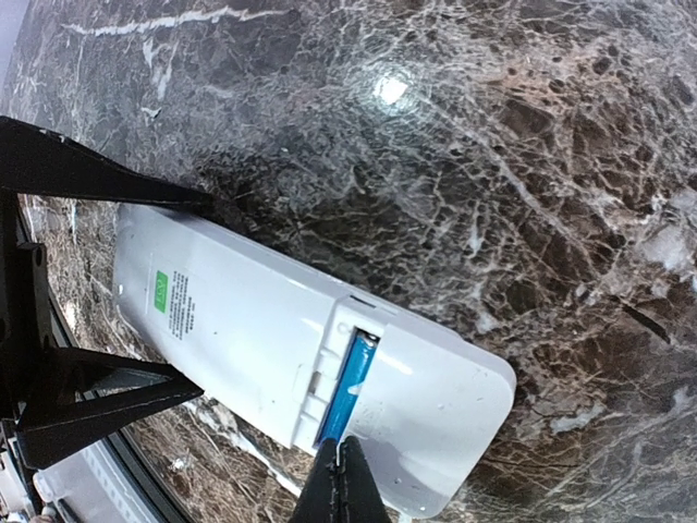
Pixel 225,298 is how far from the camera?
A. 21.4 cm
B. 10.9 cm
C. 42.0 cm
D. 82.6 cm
B
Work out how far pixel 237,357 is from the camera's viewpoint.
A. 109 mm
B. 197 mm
A
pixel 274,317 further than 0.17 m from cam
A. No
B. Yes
A
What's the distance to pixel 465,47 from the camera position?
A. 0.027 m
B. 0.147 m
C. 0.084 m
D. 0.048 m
C
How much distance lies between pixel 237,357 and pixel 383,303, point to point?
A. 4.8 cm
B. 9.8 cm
A
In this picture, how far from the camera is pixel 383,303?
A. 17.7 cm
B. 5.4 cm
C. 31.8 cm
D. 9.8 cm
D
